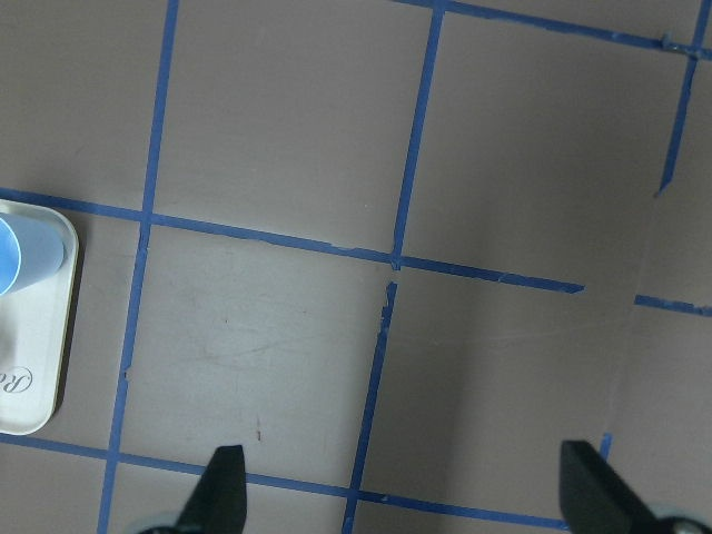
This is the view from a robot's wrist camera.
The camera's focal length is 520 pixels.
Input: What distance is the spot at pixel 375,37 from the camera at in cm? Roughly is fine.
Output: 48
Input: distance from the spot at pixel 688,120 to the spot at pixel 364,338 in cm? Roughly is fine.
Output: 37
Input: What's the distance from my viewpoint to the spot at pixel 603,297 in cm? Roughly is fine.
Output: 50
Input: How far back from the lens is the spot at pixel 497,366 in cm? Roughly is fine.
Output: 51
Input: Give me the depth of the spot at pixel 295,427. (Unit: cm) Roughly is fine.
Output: 51
